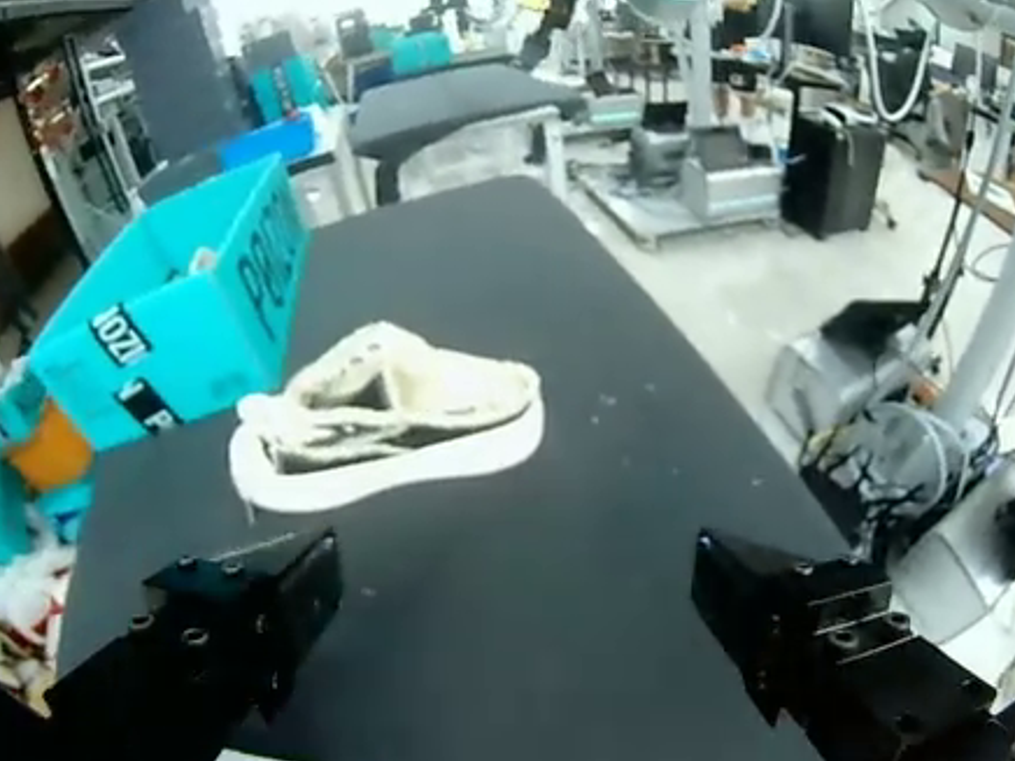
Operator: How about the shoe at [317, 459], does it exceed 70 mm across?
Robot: Yes
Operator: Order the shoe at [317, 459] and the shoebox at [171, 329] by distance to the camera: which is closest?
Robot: The shoe
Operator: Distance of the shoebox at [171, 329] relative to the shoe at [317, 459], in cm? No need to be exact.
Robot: 22 cm
